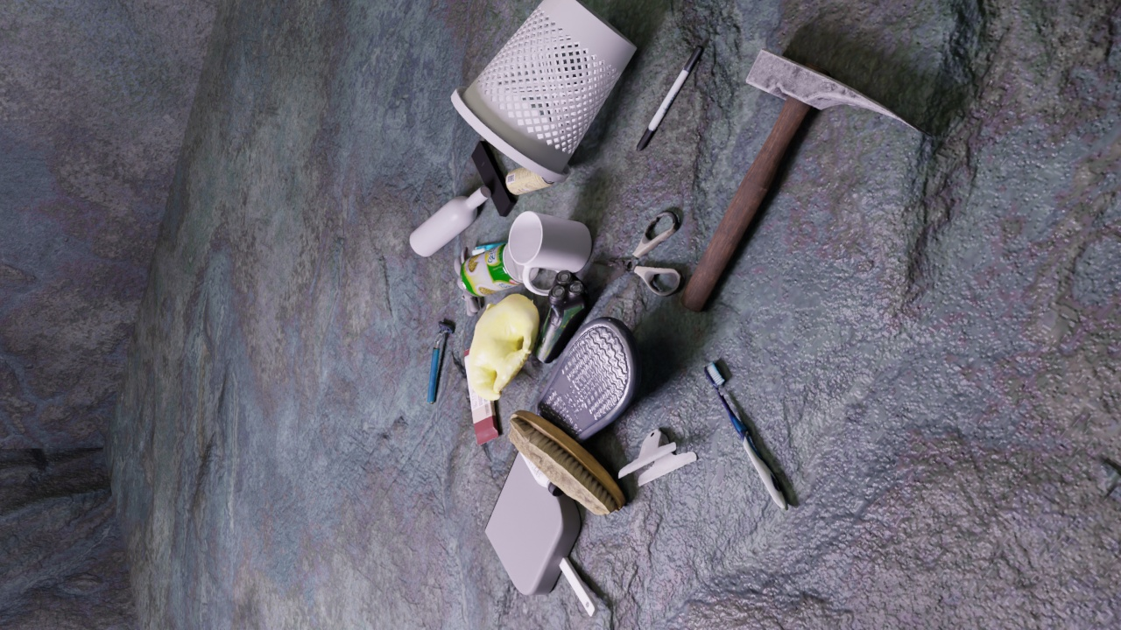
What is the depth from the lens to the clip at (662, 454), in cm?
98.1
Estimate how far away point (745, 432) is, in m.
0.883
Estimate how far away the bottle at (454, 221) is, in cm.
134.8
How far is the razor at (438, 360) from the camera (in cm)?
137.7
